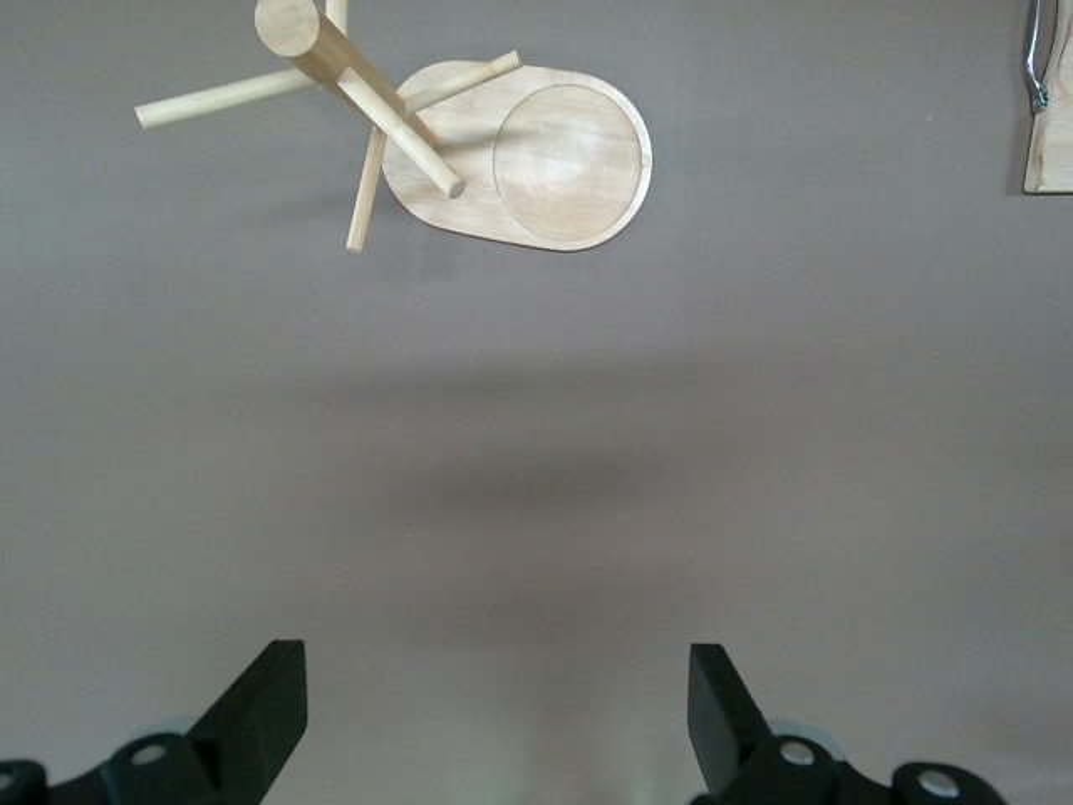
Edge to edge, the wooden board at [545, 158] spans 16.9 centimeters.
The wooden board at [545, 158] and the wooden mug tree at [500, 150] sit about 3.7 centimeters from each other.
